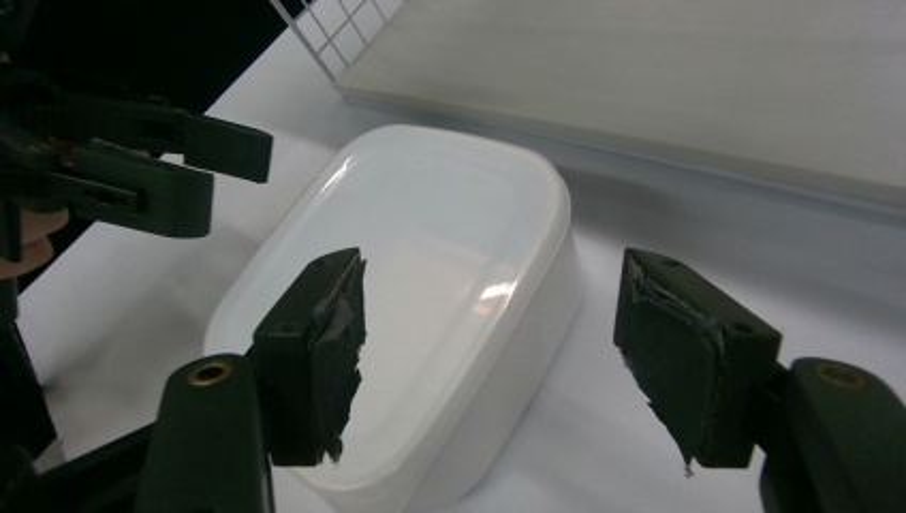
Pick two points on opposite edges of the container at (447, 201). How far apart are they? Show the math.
Physical span ≈ 12.1 cm
Edge pixels: (284, 219), (529, 400)
Span in the image = √((529 − 284)² + (400 − 219)²) = 305 px
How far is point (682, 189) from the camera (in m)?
0.20
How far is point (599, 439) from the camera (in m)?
0.16
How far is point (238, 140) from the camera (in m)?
0.21
